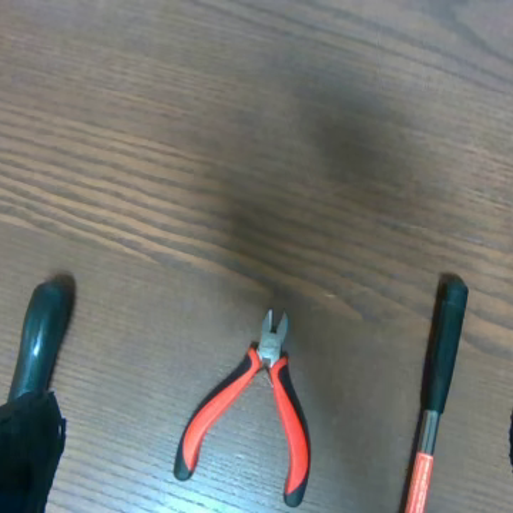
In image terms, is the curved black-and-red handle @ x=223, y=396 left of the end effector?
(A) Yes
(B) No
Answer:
(A) Yes
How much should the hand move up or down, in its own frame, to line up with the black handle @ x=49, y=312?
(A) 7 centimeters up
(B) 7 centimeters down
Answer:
(B) 7 centimeters down
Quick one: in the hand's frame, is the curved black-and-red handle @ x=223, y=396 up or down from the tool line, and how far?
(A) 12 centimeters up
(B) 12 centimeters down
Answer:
(B) 12 centimeters down
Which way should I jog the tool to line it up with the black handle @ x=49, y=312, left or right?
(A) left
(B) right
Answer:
(A) left
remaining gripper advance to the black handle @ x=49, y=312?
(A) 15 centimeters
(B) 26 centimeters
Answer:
(A) 15 centimeters
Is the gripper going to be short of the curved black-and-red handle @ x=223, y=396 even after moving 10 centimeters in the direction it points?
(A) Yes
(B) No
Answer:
(A) Yes
